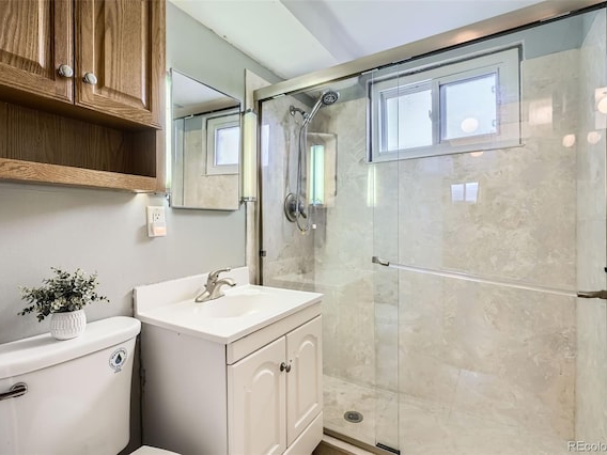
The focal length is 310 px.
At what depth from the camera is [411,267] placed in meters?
2.18

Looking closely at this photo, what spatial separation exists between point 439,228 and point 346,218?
0.62 meters

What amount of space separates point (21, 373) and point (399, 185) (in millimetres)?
2062

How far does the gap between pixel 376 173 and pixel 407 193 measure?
0.25 m

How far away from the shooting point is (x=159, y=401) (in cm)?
122

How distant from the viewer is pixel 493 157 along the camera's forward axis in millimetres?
1930

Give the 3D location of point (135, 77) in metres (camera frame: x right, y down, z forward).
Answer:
(-0.61, -0.54, 1.12)

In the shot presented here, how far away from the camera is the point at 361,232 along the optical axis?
2.26 meters

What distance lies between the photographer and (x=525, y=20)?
4.24 feet

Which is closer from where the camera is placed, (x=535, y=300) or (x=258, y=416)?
(x=258, y=416)

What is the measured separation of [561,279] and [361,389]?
137 centimetres

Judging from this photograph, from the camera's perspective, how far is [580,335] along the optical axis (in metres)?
1.64

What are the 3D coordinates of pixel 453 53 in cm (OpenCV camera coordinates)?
(76, -88, 161)

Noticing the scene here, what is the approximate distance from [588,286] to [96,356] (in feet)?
6.76

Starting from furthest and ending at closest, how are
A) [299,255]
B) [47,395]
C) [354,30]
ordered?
[299,255]
[354,30]
[47,395]

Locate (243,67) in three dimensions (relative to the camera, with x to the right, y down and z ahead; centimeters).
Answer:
(-37, -96, 189)

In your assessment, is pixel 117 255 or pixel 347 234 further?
pixel 347 234

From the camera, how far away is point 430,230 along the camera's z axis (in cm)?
214

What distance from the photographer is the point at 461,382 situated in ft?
6.63

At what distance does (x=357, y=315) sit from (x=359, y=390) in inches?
19.4

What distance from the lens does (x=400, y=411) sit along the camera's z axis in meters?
1.93

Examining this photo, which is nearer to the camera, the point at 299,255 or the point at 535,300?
the point at 535,300

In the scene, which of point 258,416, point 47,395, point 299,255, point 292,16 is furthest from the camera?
point 299,255
